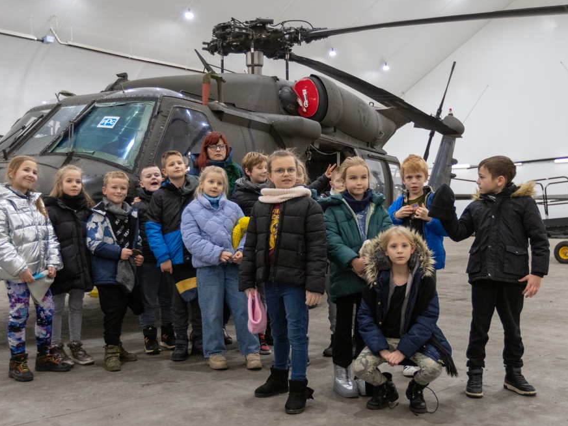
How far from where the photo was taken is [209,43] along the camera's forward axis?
23.8ft

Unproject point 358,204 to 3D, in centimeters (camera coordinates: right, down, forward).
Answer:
(45, -5, 342)

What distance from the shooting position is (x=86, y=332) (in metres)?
4.97

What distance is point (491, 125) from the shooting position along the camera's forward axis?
2042 centimetres

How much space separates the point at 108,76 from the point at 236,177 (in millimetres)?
11744

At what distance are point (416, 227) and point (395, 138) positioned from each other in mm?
20672

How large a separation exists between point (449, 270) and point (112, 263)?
23.3 ft

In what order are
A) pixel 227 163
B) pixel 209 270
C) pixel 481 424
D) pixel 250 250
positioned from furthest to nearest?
pixel 227 163 > pixel 209 270 > pixel 250 250 > pixel 481 424

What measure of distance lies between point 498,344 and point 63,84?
13389 millimetres

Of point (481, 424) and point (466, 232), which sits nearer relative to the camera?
point (481, 424)

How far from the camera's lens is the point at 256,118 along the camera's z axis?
20.8 ft

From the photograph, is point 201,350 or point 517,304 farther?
point 201,350

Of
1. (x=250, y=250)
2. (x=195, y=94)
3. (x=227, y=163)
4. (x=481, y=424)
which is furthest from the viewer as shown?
(x=195, y=94)

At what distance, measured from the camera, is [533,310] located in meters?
5.81

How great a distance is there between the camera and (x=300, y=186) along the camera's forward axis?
325cm

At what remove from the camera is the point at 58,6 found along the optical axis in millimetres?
12917

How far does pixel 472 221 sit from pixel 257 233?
1.35m

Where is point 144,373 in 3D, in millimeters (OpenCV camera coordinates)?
(-903, 1038, 3645)

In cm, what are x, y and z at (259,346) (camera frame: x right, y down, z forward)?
(-17, 95, 401)

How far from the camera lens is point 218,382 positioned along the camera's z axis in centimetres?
344

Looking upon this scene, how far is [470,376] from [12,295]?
2.83m

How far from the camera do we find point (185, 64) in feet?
51.8
